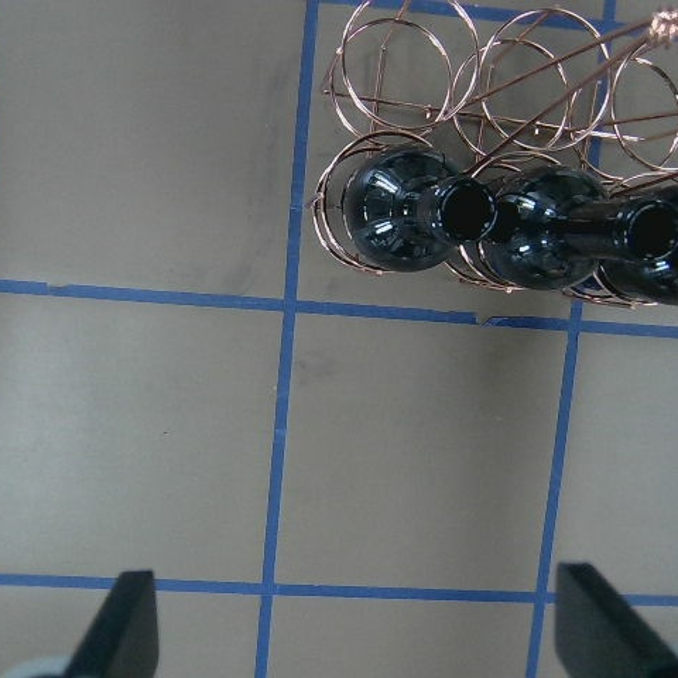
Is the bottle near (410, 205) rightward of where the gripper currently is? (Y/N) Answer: Y.
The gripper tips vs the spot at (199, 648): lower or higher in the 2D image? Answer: In the 2D image, the gripper tips appear higher than the spot at (199, 648).
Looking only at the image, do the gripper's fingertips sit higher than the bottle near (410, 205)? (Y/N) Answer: N.
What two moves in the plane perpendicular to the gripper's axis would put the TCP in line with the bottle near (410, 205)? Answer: Move the gripper 4.2 cm to the right and 10.5 cm up.
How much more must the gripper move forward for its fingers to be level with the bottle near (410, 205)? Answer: About 18.3 cm, forward only.
